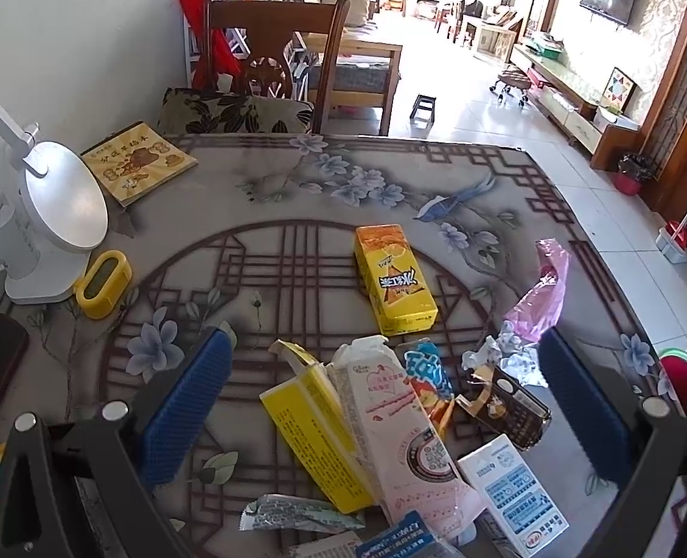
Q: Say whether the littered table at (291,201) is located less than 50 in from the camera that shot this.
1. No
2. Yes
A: 2
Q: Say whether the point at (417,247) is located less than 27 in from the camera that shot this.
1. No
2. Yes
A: 2
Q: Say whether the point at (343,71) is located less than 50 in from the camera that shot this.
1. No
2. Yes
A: 1
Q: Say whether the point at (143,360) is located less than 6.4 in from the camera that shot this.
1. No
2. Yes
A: 1
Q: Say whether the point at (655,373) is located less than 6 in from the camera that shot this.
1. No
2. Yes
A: 1
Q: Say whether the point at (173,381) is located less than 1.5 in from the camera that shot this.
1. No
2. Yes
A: 1
